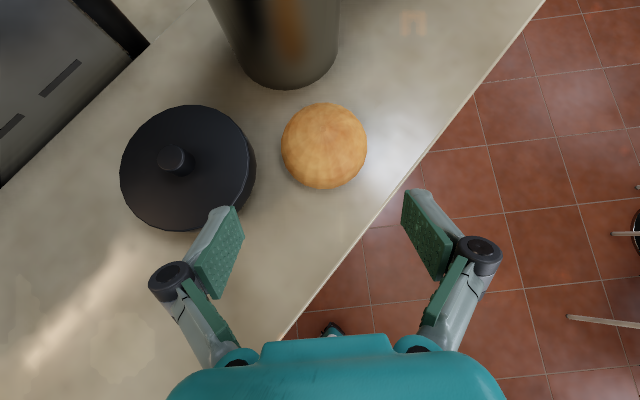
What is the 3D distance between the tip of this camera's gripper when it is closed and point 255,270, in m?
0.115

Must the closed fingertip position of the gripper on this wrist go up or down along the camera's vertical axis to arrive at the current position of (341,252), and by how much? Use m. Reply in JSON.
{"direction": "down", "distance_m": 0.041}

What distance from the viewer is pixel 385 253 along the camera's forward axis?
124.5 centimetres

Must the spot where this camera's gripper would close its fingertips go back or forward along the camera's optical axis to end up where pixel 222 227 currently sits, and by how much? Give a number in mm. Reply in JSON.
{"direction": "back", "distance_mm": 22}

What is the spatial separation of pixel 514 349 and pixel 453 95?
1.498 m

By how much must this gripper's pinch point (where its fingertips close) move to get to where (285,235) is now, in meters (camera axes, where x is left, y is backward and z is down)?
(0.033, -0.083, 0.026)

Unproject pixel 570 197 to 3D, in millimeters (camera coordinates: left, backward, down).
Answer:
(-1386, -1260, -14)

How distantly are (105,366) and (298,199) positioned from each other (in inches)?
9.00

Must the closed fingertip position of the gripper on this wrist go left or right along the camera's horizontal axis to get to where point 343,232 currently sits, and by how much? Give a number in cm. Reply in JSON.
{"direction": "right", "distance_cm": 2.2}

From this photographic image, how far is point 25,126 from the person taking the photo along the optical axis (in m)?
0.230

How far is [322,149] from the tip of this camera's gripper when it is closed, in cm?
7.8

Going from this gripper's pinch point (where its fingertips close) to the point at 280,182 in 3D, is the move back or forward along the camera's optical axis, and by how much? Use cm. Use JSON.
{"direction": "forward", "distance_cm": 9.2}

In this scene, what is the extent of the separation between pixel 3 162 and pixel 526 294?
1.769 metres

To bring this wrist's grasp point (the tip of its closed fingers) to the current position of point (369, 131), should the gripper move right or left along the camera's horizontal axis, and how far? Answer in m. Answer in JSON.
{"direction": "right", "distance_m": 0.051}

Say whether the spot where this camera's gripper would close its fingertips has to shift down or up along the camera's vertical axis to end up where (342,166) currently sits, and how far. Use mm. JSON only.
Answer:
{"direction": "up", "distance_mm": 38}

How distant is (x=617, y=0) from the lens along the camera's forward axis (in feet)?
4.814

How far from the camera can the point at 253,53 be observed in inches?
7.97

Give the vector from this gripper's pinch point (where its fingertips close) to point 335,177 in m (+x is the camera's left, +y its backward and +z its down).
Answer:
(-0.014, -0.072, -0.029)

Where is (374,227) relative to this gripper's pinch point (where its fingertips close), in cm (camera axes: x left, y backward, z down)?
(-30.4, -113.7, 14.6)

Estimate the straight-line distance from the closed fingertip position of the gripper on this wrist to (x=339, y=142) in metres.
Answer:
0.084
